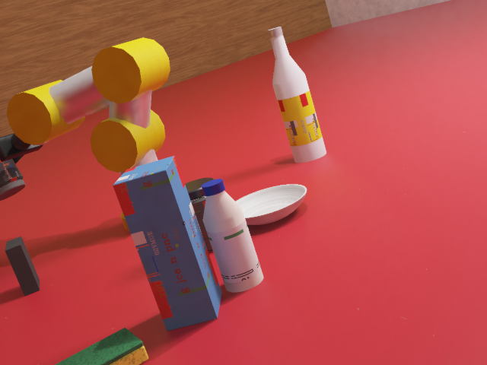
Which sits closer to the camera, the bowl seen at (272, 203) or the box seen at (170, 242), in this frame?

box

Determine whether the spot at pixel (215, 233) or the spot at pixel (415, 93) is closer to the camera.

spot at pixel (215, 233)

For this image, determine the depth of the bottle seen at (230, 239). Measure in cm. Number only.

82.1

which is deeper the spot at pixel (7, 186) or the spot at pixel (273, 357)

spot at pixel (7, 186)

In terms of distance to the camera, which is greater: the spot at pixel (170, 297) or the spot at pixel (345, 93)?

spot at pixel (345, 93)

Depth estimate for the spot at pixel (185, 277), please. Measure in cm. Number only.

77.1

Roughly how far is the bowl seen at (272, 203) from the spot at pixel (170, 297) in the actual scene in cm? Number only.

41.3

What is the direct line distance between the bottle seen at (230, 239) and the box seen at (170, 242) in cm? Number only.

9.5

